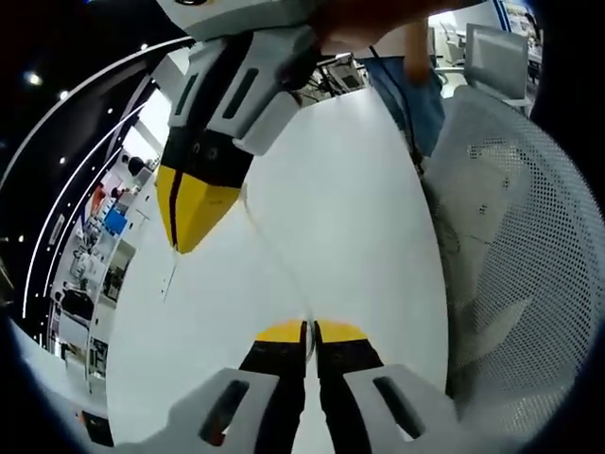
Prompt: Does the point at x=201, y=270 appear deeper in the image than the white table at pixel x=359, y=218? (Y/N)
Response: Y

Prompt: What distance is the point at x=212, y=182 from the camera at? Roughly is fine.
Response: Maybe 9 cm.

